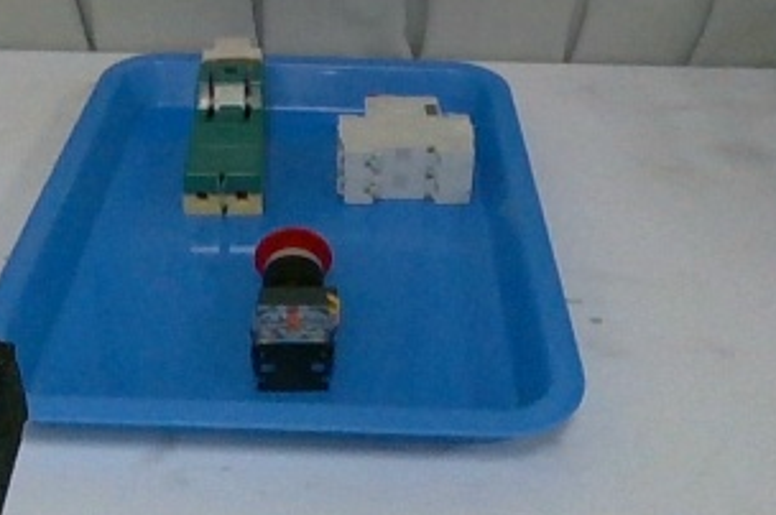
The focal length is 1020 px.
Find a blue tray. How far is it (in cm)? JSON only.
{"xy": [126, 294], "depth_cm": 51.7}
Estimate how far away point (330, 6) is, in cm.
71.6
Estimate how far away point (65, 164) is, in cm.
56.3
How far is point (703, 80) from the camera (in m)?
0.734
